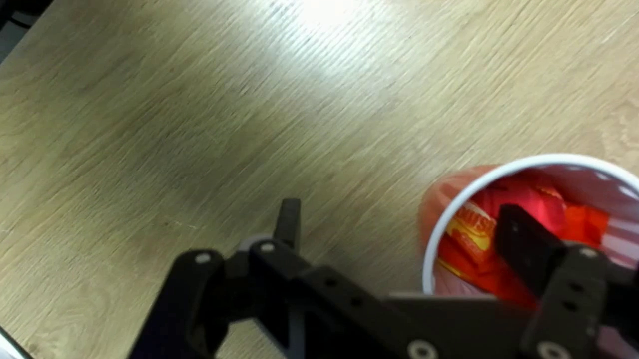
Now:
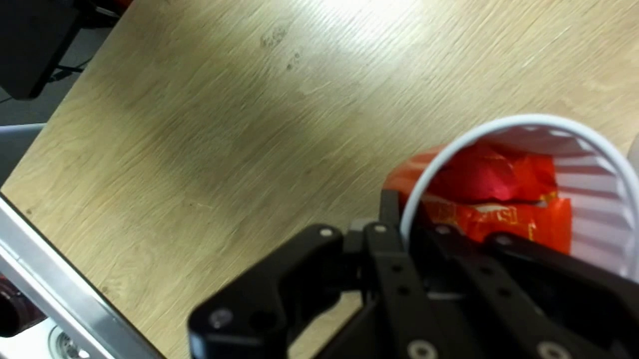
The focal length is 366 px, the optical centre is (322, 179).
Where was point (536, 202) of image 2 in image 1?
moved
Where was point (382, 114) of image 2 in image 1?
[428, 101]
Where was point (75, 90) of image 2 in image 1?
[5, 68]
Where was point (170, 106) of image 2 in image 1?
[143, 91]
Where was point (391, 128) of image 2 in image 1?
[439, 119]
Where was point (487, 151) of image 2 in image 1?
moved
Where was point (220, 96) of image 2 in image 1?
[213, 77]
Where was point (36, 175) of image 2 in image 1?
out of view
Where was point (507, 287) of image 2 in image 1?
on the gripper
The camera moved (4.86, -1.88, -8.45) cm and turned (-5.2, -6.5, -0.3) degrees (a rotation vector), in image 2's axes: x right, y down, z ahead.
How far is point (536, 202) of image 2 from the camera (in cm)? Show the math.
In image 1: it moved, so can't triangulate
Estimated depth ≈ 16.3 cm
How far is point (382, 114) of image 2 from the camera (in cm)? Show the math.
In image 1: (428, 101)
Lens distortion: small
Without the rotation = (428, 101) rotated by (5.2, 6.5, 0.3) degrees = (479, 62)
Parallax in x = 479 - 382 = 97 px
Pixels from centre = 479 - 322 = 157 px
Depth = (focal length * move right - pixels from centre * move ahead) / parallax = (366 * 4.86 - 157 * (-8.45)) / 97 = (1778.76 - (-1326.65)) / 97 = 3105.41 / 97 = 32.0 cm
